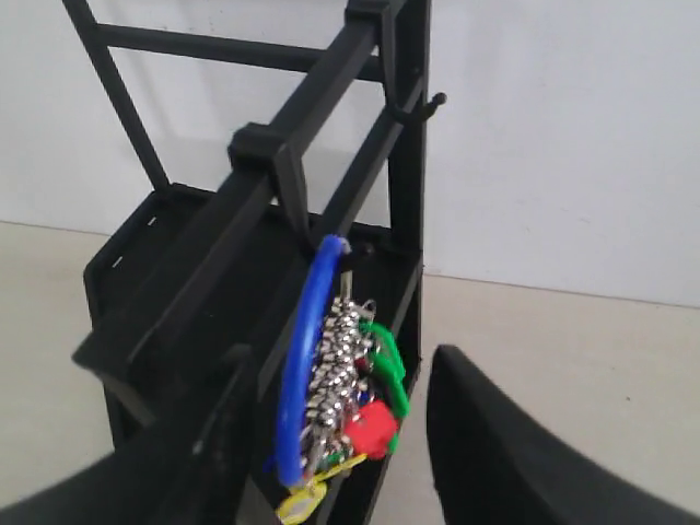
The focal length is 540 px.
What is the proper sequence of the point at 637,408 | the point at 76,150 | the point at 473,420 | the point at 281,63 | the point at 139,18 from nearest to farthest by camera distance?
1. the point at 473,420
2. the point at 281,63
3. the point at 139,18
4. the point at 637,408
5. the point at 76,150

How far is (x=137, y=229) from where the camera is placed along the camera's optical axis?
41.8 cm

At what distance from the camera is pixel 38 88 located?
492 millimetres

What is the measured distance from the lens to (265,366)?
0.555 feet

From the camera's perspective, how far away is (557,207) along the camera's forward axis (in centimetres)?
47.3

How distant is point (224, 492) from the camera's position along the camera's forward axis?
0.295 feet

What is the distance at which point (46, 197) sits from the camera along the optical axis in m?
0.623

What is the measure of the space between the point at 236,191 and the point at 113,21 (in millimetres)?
373

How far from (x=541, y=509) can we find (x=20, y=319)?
0.649 meters

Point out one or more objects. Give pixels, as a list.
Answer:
- blue-sleeved ring [303,362]

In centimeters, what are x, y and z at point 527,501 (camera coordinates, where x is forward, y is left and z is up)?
(6.5, -2.1, -3.1)

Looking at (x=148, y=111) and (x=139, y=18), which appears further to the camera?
(x=148, y=111)

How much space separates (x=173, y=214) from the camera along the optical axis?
431mm

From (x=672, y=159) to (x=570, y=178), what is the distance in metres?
0.072

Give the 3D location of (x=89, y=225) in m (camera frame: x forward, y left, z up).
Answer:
(0.646, 0.308, 0.018)

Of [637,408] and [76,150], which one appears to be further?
[76,150]

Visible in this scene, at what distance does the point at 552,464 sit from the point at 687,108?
390 millimetres

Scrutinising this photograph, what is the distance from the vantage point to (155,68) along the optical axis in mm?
458
